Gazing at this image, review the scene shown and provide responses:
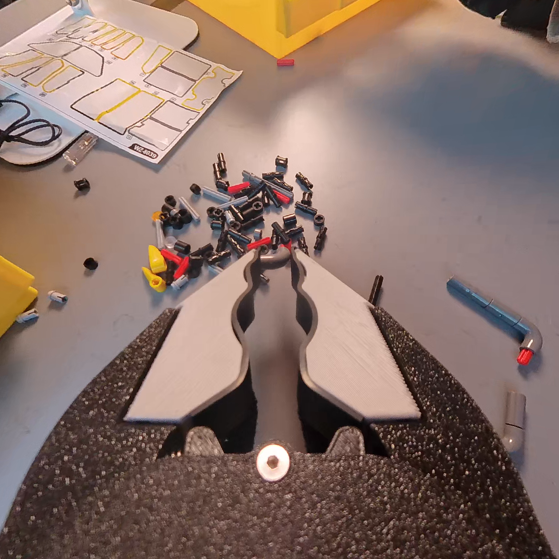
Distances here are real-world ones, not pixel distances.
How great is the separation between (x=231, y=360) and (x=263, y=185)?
15.2cm

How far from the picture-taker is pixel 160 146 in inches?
8.94

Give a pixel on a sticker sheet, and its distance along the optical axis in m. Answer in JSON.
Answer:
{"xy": [108, 91], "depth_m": 0.248}

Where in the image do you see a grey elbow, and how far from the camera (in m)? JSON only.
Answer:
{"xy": [514, 417], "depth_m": 0.137}

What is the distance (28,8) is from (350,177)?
42.6 centimetres

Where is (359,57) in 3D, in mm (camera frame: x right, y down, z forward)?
(75, -207, 267)

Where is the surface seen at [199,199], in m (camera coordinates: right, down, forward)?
(-0.058, -0.058, 0.209)

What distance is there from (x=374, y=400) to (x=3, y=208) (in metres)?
0.28

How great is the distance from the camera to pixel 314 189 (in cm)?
20.8

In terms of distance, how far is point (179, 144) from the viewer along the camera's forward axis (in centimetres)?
23.2

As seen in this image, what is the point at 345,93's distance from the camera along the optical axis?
0.25 metres

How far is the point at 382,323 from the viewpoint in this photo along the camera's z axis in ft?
0.29

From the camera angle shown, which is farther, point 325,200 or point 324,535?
point 325,200

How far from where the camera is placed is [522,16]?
270mm

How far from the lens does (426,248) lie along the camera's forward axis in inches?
7.22

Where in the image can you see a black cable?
(7,134)

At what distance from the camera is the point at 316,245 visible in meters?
0.18

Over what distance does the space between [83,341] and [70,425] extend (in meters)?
0.13

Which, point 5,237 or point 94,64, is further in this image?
point 94,64
